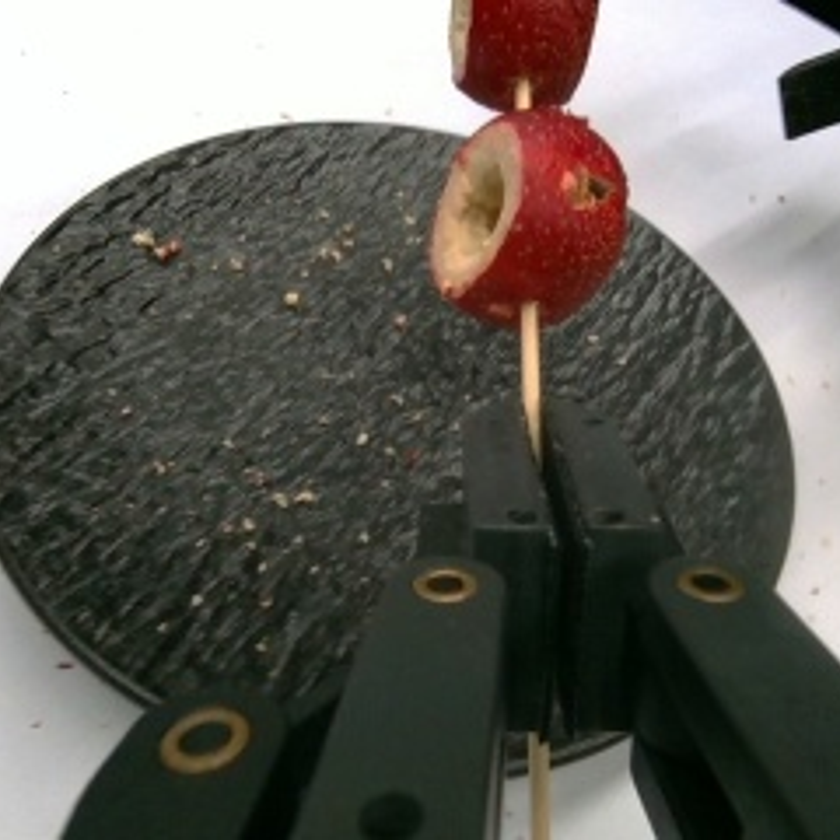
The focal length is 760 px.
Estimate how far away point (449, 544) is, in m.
0.084
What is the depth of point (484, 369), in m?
0.221
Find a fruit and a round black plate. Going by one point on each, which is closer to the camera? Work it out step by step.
Fruit: at (530, 211), depth: about 8.6 cm
Round black plate: at (222, 393), depth: about 19.5 cm
Depths: 8.6 < 19.5
Closer to the camera: fruit
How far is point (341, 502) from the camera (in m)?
0.184
